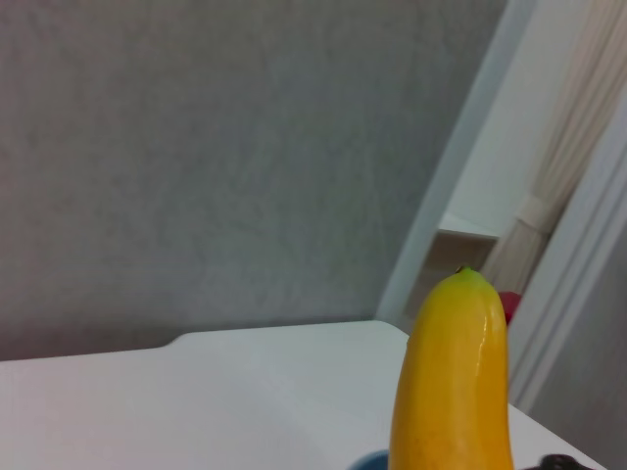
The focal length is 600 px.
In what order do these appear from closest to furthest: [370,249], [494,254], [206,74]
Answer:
[206,74] < [370,249] < [494,254]

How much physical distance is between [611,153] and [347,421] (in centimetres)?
113.7

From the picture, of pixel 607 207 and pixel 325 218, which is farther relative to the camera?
pixel 607 207

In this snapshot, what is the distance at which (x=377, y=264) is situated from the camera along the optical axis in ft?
2.985

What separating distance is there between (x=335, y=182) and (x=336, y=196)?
22mm

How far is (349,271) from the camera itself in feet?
2.844

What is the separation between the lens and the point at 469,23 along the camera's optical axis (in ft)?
2.578

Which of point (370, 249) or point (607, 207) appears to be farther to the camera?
point (607, 207)

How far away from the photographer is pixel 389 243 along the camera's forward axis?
0.905m

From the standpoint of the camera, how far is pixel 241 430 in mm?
570

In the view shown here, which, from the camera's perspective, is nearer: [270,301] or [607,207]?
[270,301]

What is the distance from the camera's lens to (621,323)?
1.474 metres

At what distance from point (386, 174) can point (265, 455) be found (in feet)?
1.381

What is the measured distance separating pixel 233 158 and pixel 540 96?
1341 millimetres

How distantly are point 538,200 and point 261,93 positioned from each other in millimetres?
1368

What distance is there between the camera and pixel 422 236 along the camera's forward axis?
3.113 ft

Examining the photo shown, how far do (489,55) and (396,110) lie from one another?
7.21 inches

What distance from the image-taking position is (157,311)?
0.650 metres

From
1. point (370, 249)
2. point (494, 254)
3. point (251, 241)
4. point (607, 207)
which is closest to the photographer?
point (251, 241)

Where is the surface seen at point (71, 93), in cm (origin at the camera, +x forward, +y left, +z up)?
(47.9, 18.8, 11.5)

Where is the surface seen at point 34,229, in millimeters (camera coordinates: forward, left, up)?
(503, 227, 7)

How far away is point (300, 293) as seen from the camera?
0.813 m

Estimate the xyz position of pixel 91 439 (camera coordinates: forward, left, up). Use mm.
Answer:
(485, 173, -163)
